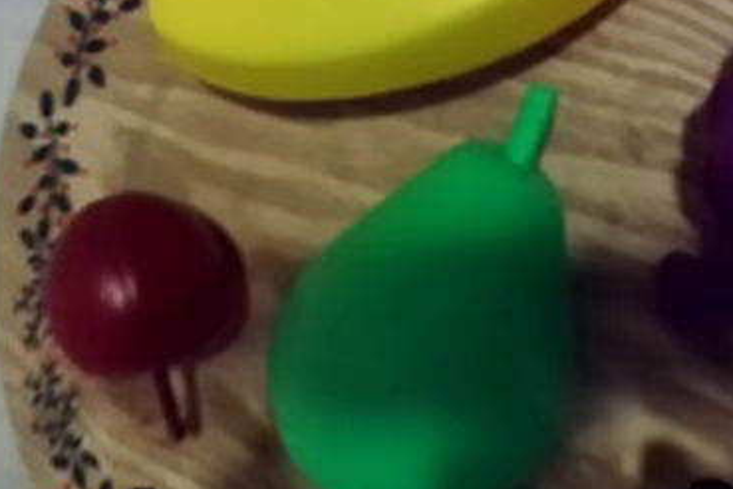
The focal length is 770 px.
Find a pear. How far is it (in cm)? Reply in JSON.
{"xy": [426, 348], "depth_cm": 14.3}
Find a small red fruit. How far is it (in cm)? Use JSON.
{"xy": [142, 285], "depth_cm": 18.1}
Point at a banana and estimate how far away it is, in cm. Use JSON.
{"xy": [366, 22], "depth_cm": 16.4}
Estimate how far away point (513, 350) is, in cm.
14.7
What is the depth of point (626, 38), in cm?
18.4
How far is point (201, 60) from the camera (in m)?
0.185
